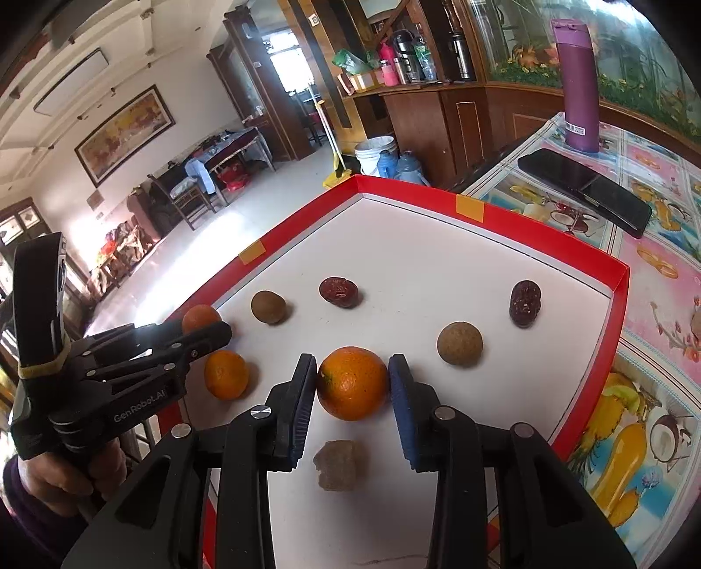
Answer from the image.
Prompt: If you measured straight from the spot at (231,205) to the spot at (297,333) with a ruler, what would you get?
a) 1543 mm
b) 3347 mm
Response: b)

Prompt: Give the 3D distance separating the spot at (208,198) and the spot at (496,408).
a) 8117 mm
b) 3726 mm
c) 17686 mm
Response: b)

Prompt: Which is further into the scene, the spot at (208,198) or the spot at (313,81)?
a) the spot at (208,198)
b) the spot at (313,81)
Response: a)

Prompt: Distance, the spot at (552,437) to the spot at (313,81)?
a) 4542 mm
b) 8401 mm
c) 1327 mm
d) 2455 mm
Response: d)

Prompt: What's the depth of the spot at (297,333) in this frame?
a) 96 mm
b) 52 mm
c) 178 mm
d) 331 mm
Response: c)

